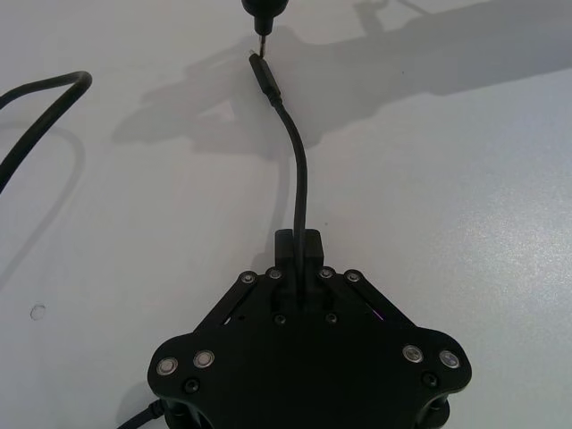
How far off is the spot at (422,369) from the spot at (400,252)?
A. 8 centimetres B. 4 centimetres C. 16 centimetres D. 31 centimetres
A
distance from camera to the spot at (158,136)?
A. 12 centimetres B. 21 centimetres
B
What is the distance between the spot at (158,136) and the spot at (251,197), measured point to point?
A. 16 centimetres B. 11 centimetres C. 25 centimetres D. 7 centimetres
D
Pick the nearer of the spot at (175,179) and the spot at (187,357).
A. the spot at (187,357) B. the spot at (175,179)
A
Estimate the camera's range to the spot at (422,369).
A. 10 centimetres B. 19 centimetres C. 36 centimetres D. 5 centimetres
A
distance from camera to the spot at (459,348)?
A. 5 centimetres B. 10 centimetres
B
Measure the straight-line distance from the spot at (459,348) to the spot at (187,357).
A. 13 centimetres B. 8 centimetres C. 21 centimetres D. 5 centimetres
B
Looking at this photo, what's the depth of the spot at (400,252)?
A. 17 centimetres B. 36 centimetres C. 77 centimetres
A
